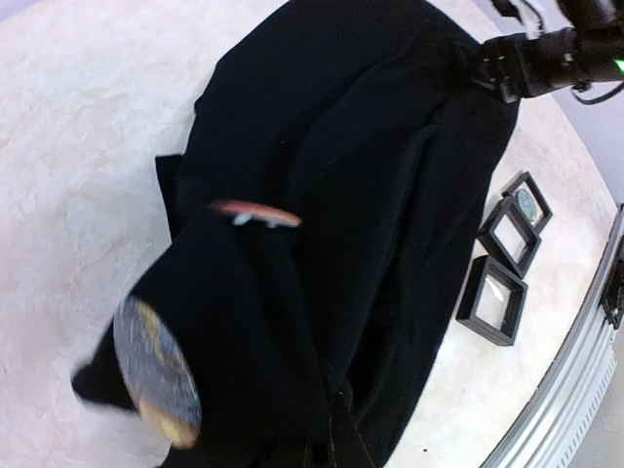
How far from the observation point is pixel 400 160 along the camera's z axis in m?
0.302

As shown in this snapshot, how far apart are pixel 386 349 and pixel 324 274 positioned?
0.247 ft

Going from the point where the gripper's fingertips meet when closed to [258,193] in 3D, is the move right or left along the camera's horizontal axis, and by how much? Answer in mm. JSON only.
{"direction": "left", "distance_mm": 39}

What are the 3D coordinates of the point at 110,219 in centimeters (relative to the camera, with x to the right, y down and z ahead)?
(-15.1, -0.9, 22.8)

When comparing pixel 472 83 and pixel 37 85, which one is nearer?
pixel 37 85

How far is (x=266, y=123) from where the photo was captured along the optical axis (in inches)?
11.08

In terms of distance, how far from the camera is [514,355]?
0.993ft

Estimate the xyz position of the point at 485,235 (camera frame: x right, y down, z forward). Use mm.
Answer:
(175, 4, 314)

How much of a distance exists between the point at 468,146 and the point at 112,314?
375mm

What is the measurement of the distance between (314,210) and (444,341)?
16.5cm

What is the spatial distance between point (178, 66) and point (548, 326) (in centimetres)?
48.9

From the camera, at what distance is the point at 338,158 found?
29.0cm

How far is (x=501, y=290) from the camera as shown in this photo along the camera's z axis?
31.1 centimetres

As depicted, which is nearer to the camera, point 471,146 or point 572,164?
point 471,146

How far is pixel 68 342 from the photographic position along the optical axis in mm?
194

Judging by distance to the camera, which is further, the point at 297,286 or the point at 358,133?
the point at 358,133

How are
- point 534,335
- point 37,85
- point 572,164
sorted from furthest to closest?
point 572,164 → point 534,335 → point 37,85

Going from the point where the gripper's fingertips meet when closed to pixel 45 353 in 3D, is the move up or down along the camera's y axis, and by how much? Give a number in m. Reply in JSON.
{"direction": "down", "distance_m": 0.035}

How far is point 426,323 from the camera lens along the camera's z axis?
266 millimetres

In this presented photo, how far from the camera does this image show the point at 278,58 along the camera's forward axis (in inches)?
12.22

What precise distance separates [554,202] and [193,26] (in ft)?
1.651

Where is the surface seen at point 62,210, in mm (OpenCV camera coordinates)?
(-192, -17, 217)

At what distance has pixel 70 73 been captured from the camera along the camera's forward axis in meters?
0.245

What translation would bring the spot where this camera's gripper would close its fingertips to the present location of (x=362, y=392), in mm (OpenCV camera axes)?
(37, 64, 137)

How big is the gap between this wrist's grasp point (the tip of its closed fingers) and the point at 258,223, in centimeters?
15.0

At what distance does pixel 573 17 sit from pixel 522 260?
0.824ft

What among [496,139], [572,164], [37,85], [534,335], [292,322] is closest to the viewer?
[292,322]
